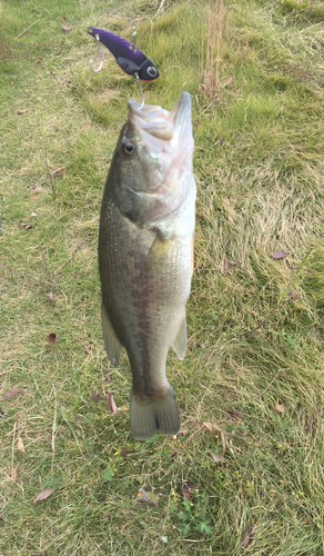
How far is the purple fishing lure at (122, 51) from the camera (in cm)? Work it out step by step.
Edge pixels: (94, 27), (152, 81)
Physical size ~ 7.5 cm
Size in the image = sqrt((152 - 94)**2 + (81 - 27)**2) = 79 px
Focal length ~ 370 px
Distance from the camera = focal length * physical size / size in the image = 370 * 7.5 / 79 = 35.1 cm
